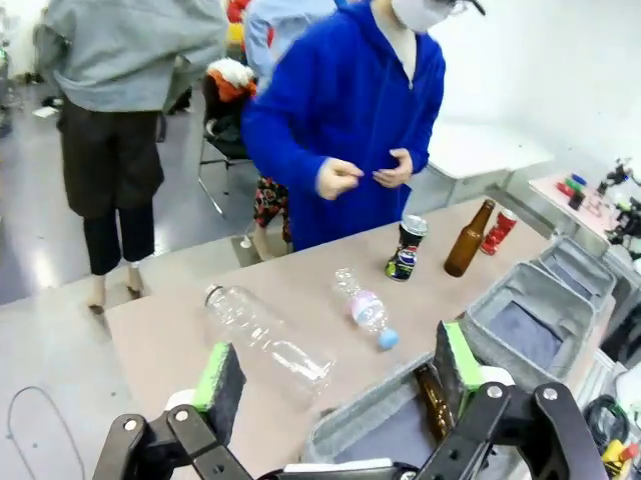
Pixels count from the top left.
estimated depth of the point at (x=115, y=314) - 51.1cm
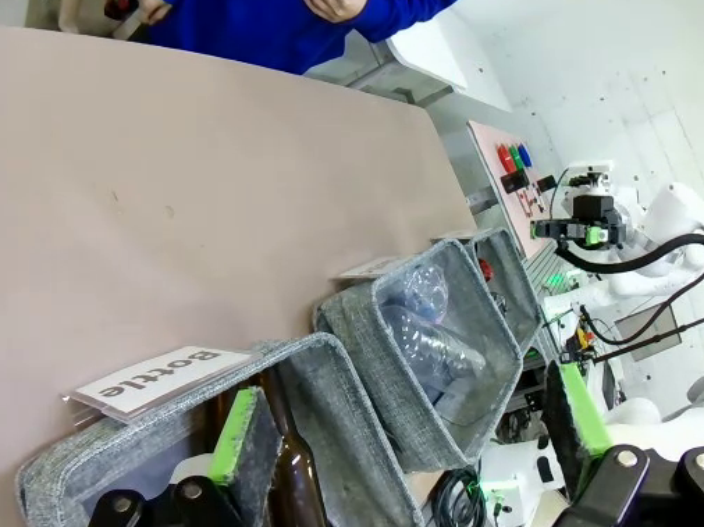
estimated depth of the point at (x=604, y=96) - 286.8cm
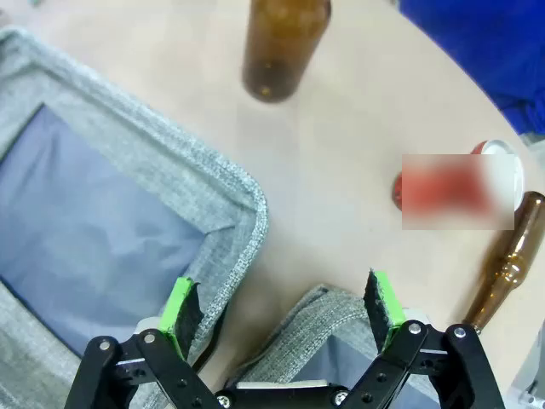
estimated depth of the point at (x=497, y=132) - 32.0cm
